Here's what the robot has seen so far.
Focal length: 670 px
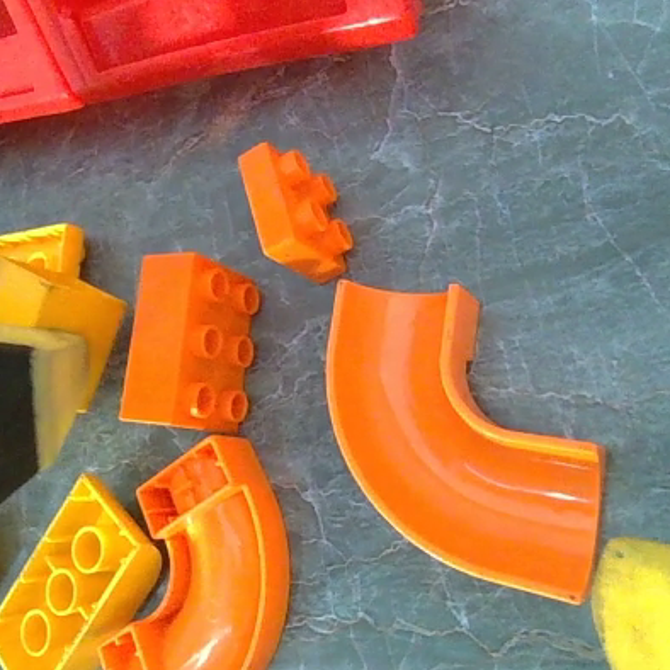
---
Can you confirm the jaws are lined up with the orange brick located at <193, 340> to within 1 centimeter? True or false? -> false
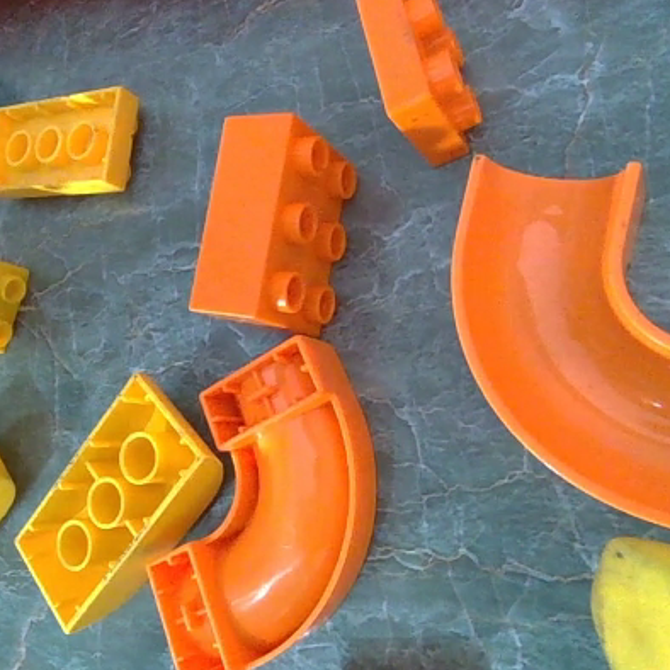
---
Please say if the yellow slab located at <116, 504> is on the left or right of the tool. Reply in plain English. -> Left.
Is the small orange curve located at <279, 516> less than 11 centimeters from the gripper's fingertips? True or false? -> true
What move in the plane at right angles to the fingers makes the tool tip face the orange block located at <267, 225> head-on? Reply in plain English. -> 0.2 centimeters to the right and 2.7 centimeters up.
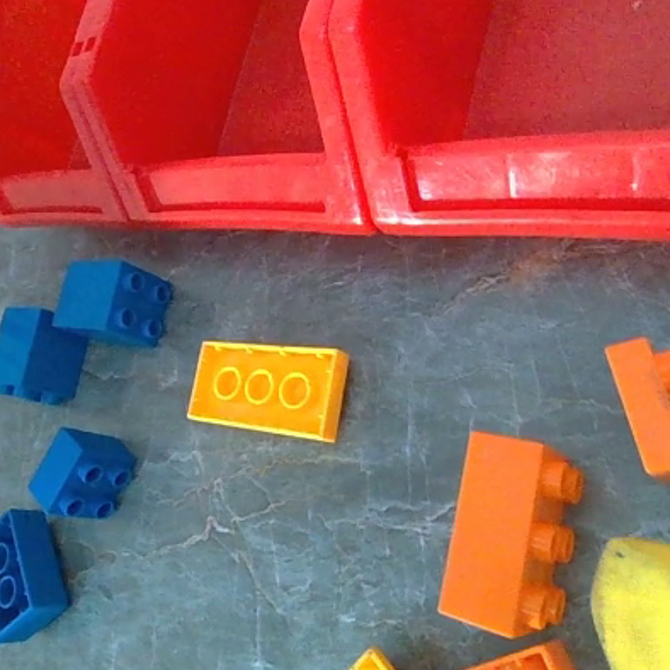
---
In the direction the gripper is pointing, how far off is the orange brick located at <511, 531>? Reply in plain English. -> Estimated 5.7 centimeters.
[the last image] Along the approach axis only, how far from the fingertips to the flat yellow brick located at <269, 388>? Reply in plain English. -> Around 14.4 centimeters forward.
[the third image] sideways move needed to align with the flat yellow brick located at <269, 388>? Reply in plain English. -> 0.4 centimeters to the right.
